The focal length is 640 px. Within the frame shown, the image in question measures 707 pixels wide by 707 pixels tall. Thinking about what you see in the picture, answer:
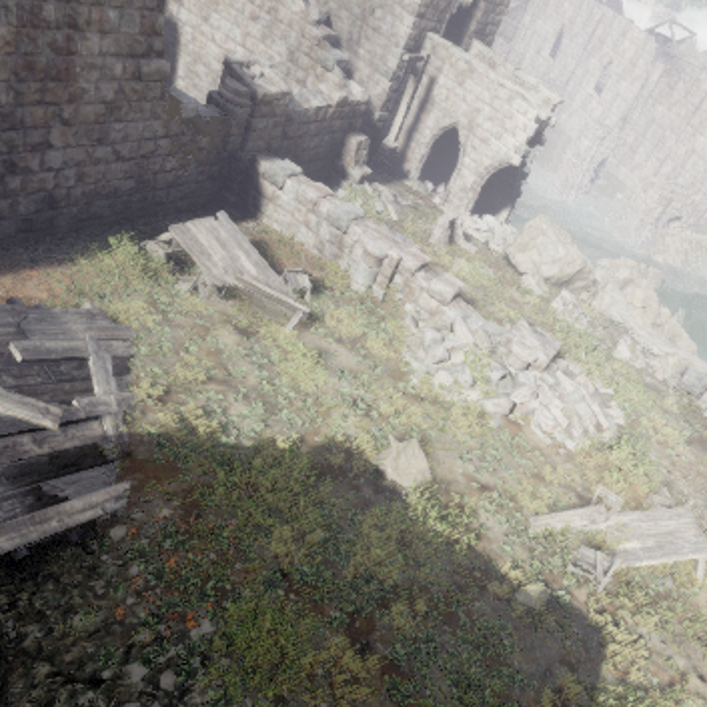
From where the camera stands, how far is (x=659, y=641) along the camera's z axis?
34.1ft

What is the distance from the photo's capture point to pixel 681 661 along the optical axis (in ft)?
33.4

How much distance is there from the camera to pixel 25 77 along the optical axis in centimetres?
1261

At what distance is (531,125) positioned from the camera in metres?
22.8

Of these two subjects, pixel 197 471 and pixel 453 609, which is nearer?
pixel 453 609

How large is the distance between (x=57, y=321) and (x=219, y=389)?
115 inches

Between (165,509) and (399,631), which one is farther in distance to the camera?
(165,509)

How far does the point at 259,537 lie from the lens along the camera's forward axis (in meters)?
10.2

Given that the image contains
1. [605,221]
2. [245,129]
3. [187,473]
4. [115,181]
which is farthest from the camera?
[605,221]

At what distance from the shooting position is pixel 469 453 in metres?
13.1

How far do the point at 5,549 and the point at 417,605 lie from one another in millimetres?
5483

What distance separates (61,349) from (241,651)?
5.94 metres

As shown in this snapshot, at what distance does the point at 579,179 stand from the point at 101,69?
41753 mm

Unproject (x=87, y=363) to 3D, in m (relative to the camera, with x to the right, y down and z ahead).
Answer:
(-4.45, 0.18, 11.79)

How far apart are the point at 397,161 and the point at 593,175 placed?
2838cm

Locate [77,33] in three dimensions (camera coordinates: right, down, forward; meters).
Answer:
(-5.00, -5.95, 12.82)

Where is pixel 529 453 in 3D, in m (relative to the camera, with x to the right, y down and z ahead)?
(3.91, 2.20, 13.61)

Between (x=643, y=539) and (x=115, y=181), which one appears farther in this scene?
(x=115, y=181)

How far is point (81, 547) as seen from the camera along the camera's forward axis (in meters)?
9.35

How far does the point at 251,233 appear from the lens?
59.7ft

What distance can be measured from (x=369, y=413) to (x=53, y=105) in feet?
28.0

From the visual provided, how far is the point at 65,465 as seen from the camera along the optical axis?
1000cm

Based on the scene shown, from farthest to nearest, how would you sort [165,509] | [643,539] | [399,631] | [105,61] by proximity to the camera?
[105,61] → [643,539] → [165,509] → [399,631]
